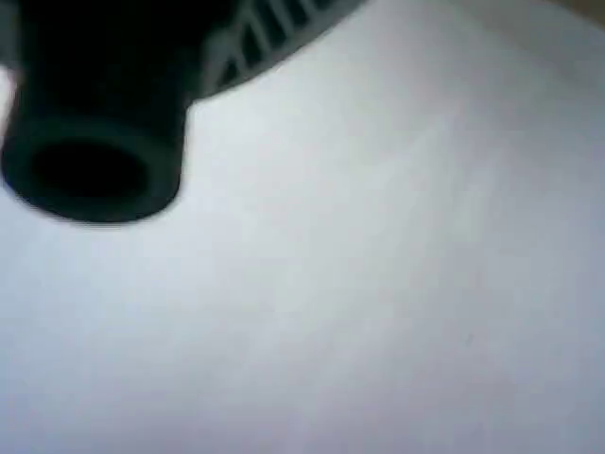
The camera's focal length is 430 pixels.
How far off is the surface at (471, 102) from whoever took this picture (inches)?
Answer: 8.8
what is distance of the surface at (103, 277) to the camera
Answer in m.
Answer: 0.222
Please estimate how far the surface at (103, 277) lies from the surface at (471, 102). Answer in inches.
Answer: 8.4
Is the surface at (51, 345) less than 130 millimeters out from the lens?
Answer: No.
